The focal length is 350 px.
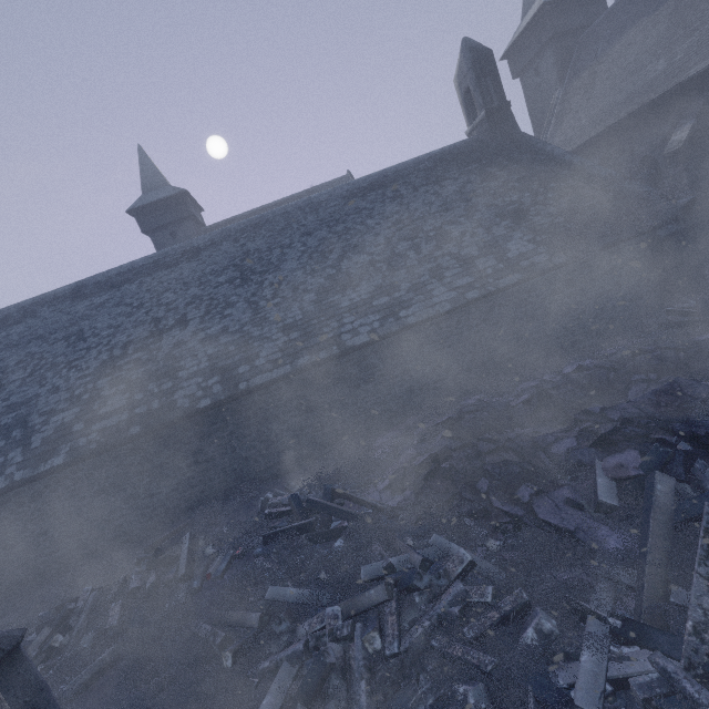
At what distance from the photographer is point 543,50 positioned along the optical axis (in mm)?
21203

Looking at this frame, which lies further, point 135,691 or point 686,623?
point 135,691

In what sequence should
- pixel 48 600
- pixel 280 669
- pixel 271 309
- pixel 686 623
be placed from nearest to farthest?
1. pixel 686 623
2. pixel 280 669
3. pixel 48 600
4. pixel 271 309

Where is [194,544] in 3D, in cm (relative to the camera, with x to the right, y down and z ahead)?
(-363, 431, 804)

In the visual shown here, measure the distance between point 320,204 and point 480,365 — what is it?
995cm

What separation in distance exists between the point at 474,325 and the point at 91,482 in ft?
39.5

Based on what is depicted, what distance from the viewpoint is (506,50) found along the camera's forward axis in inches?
906

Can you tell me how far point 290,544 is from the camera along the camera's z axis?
674 centimetres

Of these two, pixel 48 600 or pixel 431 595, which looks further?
pixel 48 600

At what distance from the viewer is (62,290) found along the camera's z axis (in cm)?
1506

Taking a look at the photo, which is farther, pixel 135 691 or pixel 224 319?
pixel 224 319

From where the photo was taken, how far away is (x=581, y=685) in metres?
3.23

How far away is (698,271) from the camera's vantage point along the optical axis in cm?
1145

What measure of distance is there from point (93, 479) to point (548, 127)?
28.0 meters

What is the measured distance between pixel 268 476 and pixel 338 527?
440 centimetres

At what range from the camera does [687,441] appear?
5035 millimetres

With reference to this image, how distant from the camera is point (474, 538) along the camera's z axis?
5.18m

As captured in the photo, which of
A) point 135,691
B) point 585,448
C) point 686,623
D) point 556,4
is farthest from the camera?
point 556,4

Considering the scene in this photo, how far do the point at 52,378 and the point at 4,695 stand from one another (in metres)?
11.4

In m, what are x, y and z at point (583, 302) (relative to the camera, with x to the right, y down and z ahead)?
(7.35, -1.66, 11.39)

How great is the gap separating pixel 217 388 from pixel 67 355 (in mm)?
6710

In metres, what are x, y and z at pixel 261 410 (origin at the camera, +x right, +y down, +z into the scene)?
(-2.71, 1.64, 10.39)

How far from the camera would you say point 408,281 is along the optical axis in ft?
38.1
